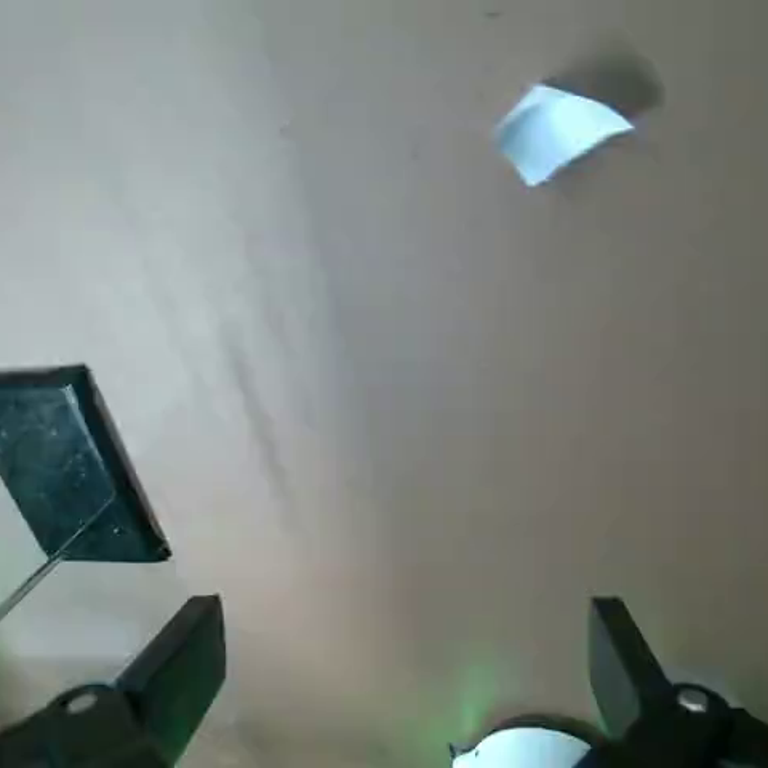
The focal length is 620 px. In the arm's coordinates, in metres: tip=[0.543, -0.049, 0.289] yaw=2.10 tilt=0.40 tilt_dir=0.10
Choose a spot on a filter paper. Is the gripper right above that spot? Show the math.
Filter paper: pixel (559, 132)
Where the gripper would land: (509, 269)
Error right in the image ≈ 0.026 m
Error up in the image ≈ 0.086 m
Image right, in the arm's axes = (cos(yaw), sin(yaw)) = (cos(2.10), sin(2.10)) = (-0.505, 0.863)
Image up, in the arm's axes = (-sin(yaw), cos(yaw)) = (-0.863, -0.505)
Move = error right * image right + error up * image up = 0.026 * (-0.505, 0.863) + 0.086 * (-0.863, -0.505) = (-0.087, -0.021) m
New position = tip + move = (0.543, -0.049) + (-0.087, -0.021) = (0.456, -0.070) m
Length of the move = sqrt((-0.087)^2 + (-0.021)^2) = 0.089 m
Lined up (within 0.02 m)? 0.089 >= 0.02, so no
